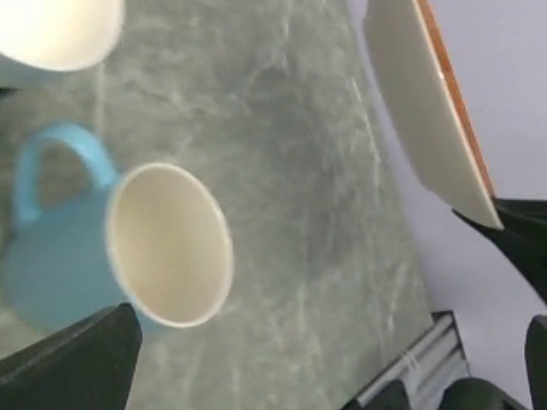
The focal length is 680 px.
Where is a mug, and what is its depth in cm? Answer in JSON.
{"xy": [143, 240], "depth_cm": 38.9}
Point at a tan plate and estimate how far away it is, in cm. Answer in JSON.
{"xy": [410, 58], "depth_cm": 38.3}
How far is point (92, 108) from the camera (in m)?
0.438
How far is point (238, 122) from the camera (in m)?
0.572
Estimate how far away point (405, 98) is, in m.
0.402
